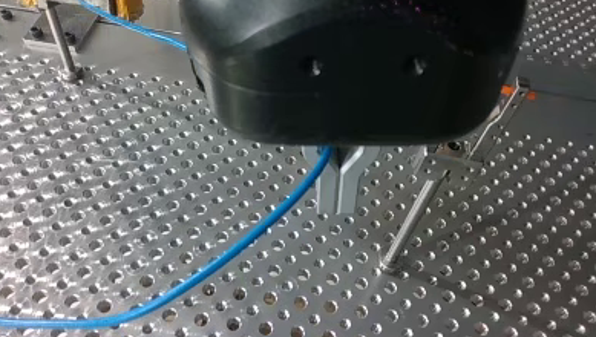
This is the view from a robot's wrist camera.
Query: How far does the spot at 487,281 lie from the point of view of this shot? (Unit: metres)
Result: Roughly 0.329 metres.
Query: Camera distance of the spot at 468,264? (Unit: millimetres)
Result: The depth is 336 millimetres.
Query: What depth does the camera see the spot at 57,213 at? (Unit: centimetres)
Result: Around 32.6 centimetres.
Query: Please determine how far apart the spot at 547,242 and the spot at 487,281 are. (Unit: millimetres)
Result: roughly 67 millimetres
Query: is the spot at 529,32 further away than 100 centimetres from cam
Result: nope
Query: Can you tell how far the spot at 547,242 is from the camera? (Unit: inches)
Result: Somewhere near 14.0 inches.
